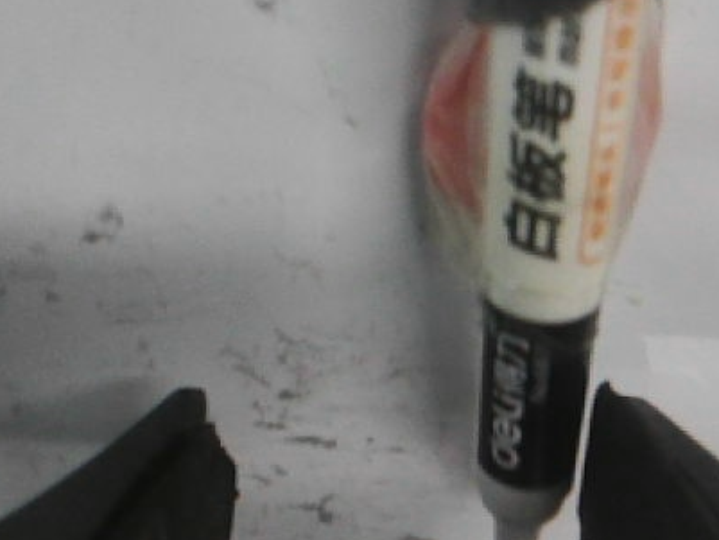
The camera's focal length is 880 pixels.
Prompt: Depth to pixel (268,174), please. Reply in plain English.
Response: Pixel (268,174) is at a depth of 124 millimeters.

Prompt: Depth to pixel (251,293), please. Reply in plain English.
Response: Pixel (251,293) is at a depth of 136 millimeters.

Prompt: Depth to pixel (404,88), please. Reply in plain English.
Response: Pixel (404,88) is at a depth of 116 millimeters.

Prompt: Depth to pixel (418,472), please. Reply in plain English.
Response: Pixel (418,472) is at a depth of 155 millimeters.

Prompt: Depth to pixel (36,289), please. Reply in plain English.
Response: Pixel (36,289) is at a depth of 137 millimeters.

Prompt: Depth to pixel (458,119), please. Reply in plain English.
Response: Pixel (458,119) is at a depth of 103 millimeters.

